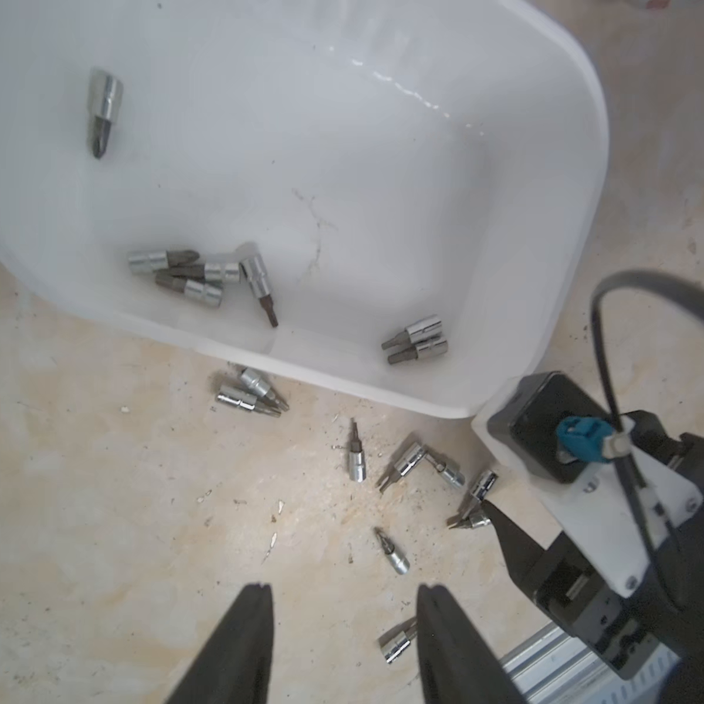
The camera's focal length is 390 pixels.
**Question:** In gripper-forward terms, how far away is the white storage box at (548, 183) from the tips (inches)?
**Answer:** 6

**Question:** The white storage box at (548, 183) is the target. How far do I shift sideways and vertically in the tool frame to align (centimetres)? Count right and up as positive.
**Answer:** 11, 7

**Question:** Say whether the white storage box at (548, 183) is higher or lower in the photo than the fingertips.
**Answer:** higher

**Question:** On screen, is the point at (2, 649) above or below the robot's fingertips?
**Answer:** below

